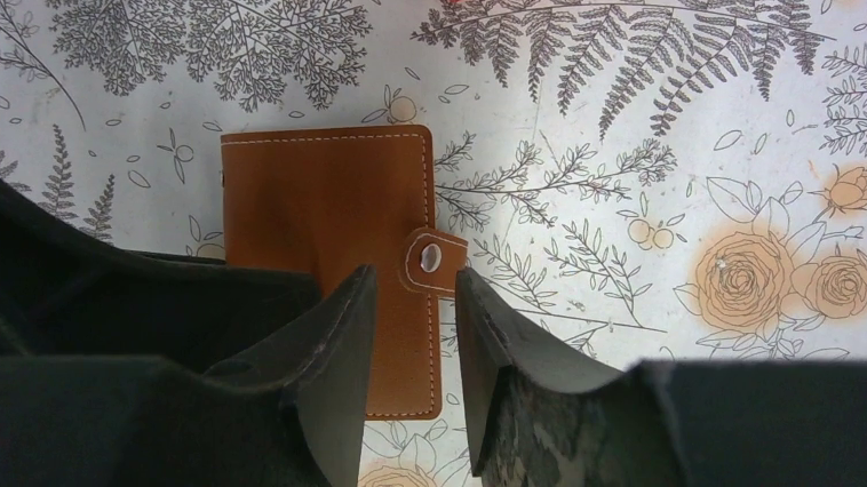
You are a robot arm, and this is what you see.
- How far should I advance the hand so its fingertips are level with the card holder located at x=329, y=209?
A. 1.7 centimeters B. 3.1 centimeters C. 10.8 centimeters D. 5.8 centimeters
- B
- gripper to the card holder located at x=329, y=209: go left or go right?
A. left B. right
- A
